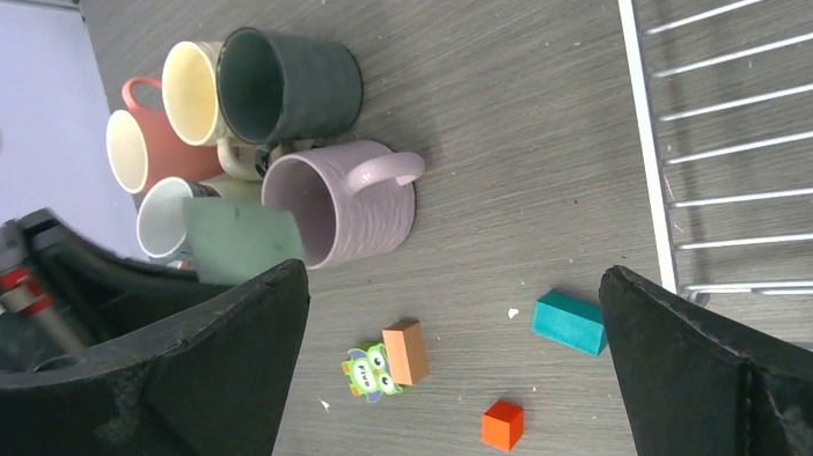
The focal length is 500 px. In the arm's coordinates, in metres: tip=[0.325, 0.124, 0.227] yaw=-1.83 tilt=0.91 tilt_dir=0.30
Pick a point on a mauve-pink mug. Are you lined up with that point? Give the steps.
Mauve-pink mug: pixel (341, 185)
Spot straight below the gripper: (642, 203)
Offset right in the picture ~ -0.193 m
Offset up in the picture ~ 0.008 m
Picture right, in the arm's axes = (cos(yaw), sin(yaw)) = (cos(-1.83), sin(-1.83)) = (-0.256, -0.967)
Picture up, in the arm's axes = (-sin(yaw), cos(yaw)) = (0.967, -0.256)
Move = offset right * picture right + offset up * picture up = -0.193 * (-0.256, -0.967) + 0.008 * (0.967, -0.256) = (0.057, 0.185) m
Target = tip + move = (0.325, 0.124) + (0.057, 0.185) = (0.382, 0.309) m
Distance to move = sqrt(0.057**2 + 0.185**2) = 0.194 m
Lined up (within 0.02 m)? 0.194 >= 0.02, so no
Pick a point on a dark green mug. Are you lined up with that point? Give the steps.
Dark green mug: pixel (290, 83)
Spot straight below the gripper: (642, 203)
Offset right in the picture ~ -0.235 m
Offset up in the picture ~ 0.082 m
Picture right, in the arm's axes = (cos(yaw), sin(yaw)) = (cos(-1.83), sin(-1.83)) = (-0.256, -0.967)
Picture up, in the arm's axes = (-sin(yaw), cos(yaw)) = (0.967, -0.256)
Move = offset right * picture right + offset up * picture up = -0.235 * (-0.256, -0.967) + 0.082 * (0.967, -0.256) = (0.139, 0.206) m
Target = tip + move = (0.325, 0.124) + (0.139, 0.206) = (0.464, 0.330) m
Distance to move = sqrt(0.139**2 + 0.206**2) = 0.249 m
Lined up (within 0.02 m)? 0.249 >= 0.02, so no
